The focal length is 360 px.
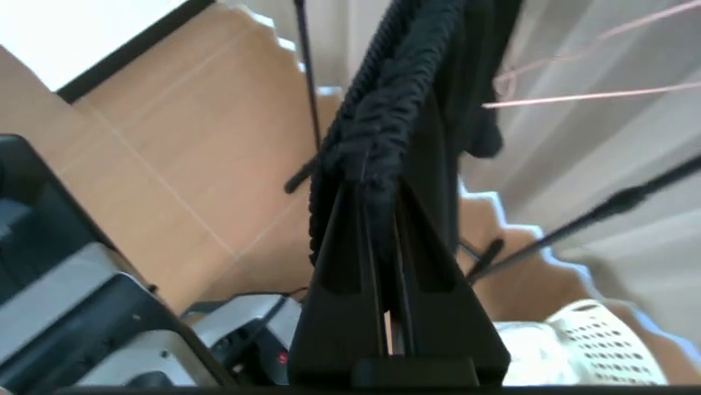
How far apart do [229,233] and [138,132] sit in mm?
659

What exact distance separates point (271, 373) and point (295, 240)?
1.699 feet

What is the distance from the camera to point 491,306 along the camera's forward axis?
4.289ft

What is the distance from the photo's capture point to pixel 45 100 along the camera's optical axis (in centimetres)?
164.2

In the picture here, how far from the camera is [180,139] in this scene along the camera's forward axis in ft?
5.161

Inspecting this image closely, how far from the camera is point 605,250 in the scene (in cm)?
113.9

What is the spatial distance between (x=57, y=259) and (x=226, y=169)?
1.170 m

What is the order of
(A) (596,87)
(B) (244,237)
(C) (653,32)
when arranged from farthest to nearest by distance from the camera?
(B) (244,237)
(A) (596,87)
(C) (653,32)

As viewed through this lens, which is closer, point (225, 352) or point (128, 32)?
point (225, 352)

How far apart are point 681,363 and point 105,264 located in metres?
1.716

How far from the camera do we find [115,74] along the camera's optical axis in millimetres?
1705

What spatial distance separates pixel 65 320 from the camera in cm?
36.6

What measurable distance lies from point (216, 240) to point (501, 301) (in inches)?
43.73

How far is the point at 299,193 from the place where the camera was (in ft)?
4.856

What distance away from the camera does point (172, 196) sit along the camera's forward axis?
147.5 cm

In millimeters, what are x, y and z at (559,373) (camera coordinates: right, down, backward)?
(537, 452, -919)

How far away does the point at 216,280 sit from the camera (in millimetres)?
1354

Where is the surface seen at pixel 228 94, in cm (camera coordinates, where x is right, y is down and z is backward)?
(-57.5, -48.4, -166.5)

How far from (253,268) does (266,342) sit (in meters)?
0.387

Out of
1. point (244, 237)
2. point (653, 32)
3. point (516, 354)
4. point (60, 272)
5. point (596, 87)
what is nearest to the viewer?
point (60, 272)

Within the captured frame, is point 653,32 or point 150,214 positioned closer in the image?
point 653,32

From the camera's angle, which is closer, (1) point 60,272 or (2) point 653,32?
(1) point 60,272

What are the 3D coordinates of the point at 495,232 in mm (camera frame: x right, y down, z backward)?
(571, 132, -1415)
